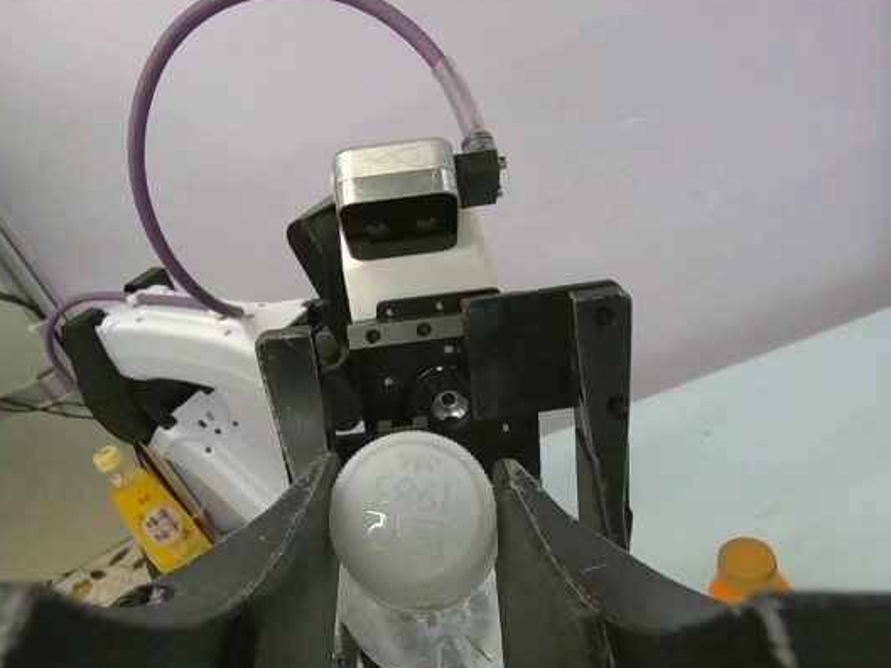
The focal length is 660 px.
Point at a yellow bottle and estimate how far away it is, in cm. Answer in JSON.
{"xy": [167, 532], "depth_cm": 78.9}
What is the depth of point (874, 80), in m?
0.736
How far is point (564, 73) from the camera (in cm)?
69.9
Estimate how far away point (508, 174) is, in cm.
74.7
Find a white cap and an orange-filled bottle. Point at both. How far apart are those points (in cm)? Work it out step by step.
White cap: at (410, 503), depth ≈ 12.5 cm
Orange-filled bottle: at (748, 571), depth ≈ 47.4 cm
Gap in the image plane ≈ 25.9 cm
Depth gap = 47.4 - 12.5 = 34.9 cm
Distance = √(gap in the image plane² + depth gap²) = √(25.9² + 34.9²) = 43.5 cm
